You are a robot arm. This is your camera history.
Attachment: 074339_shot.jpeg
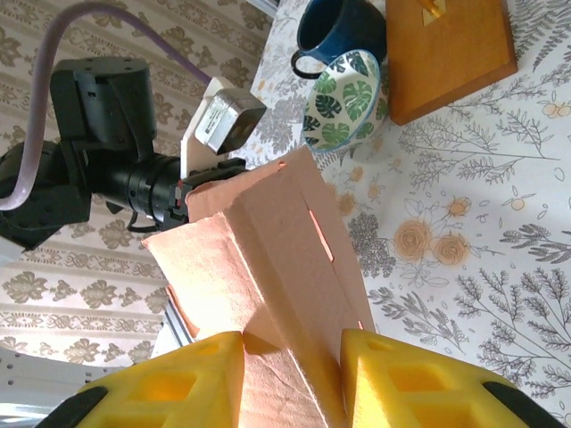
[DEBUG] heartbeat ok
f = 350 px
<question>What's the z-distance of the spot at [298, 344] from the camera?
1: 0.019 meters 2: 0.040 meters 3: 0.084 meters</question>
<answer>3</answer>
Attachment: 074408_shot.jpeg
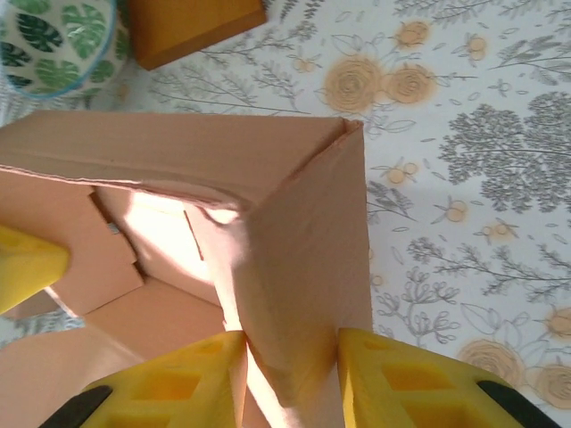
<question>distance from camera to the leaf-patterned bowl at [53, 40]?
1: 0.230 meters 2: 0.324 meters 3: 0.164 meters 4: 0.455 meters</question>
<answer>2</answer>
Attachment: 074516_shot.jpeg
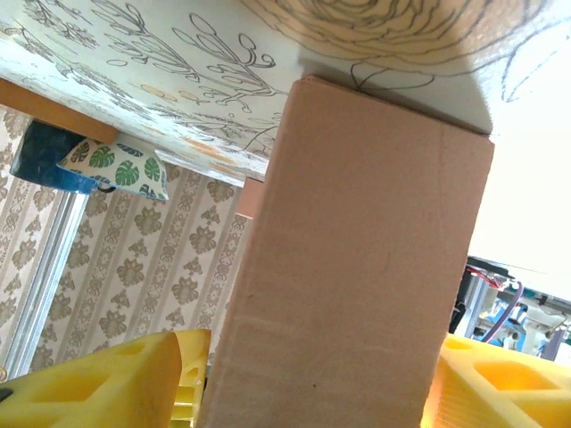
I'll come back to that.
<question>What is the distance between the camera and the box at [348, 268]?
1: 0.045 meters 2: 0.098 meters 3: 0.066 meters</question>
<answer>3</answer>
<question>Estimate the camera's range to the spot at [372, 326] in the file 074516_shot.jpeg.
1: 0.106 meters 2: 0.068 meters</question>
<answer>2</answer>
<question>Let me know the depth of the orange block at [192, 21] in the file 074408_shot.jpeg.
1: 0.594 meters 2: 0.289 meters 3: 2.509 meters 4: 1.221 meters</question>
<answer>2</answer>
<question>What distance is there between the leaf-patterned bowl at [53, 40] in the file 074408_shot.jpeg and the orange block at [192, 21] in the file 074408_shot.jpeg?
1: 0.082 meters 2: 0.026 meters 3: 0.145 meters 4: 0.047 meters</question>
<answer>3</answer>
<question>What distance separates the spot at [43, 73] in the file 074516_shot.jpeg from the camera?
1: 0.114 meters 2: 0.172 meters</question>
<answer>2</answer>
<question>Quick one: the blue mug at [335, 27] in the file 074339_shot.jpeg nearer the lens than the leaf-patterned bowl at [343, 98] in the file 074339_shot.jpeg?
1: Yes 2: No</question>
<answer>1</answer>
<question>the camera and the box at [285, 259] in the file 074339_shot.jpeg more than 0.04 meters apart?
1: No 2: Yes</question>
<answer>2</answer>
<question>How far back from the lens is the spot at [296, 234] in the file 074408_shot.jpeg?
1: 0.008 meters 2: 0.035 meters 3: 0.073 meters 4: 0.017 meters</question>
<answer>3</answer>
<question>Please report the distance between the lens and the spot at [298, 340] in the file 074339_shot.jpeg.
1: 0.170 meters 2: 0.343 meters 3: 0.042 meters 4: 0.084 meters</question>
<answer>4</answer>
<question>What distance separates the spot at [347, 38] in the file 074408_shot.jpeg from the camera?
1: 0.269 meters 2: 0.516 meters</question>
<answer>1</answer>
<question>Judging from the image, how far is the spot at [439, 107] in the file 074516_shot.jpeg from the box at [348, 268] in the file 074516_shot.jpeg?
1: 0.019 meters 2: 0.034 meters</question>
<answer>2</answer>
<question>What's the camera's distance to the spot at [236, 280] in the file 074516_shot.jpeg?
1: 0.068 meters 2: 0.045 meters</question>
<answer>1</answer>
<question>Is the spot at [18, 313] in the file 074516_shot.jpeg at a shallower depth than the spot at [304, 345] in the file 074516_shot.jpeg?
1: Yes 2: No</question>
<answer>2</answer>
